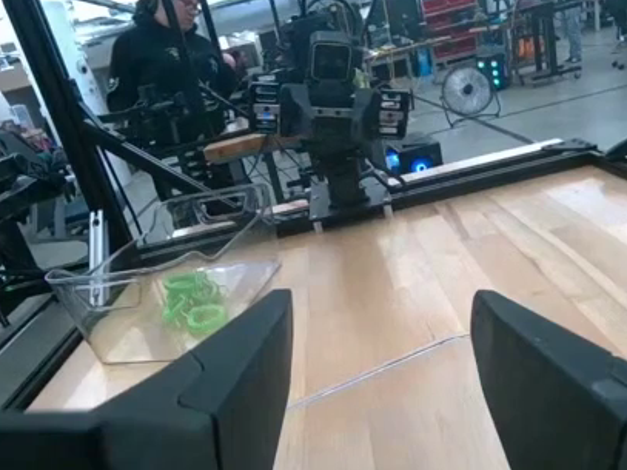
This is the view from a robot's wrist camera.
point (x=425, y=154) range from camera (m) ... 2.76
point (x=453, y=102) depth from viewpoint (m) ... 4.26
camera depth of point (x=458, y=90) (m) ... 4.24
